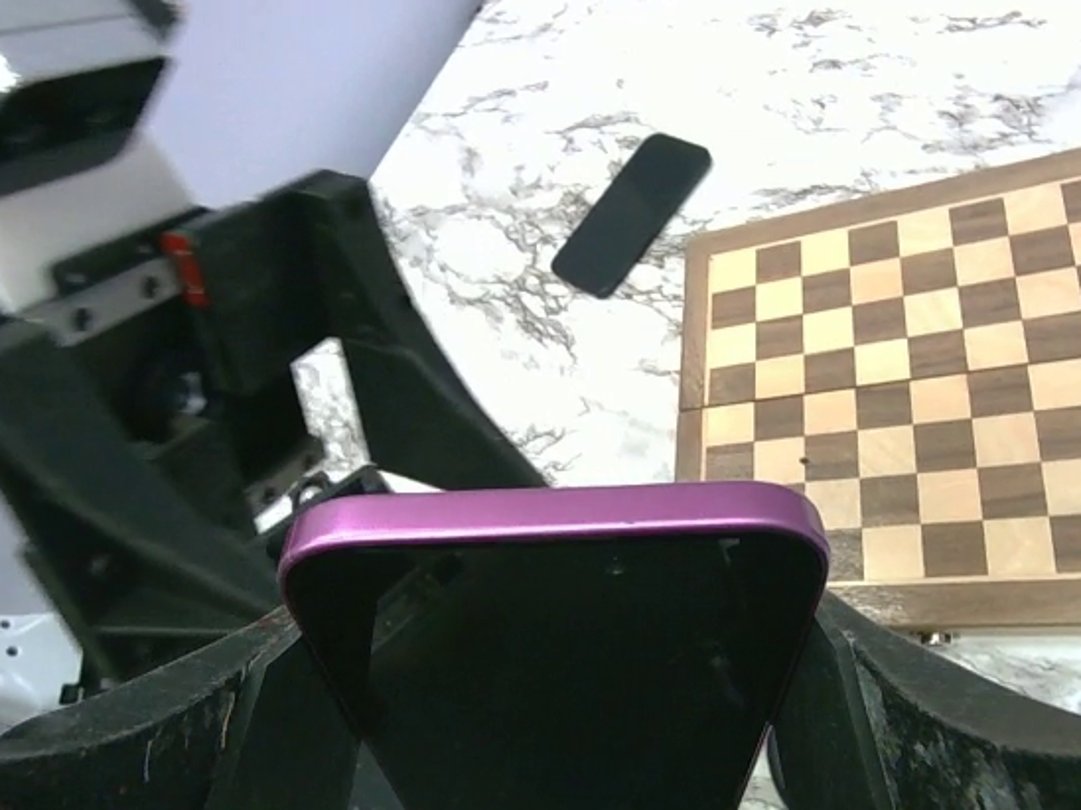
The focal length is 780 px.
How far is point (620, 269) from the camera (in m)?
0.607
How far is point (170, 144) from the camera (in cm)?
69.9
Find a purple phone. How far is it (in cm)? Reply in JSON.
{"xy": [561, 665], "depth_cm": 11.4}
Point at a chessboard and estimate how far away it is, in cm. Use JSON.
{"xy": [973, 359], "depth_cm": 43.7}
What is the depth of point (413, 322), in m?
0.245
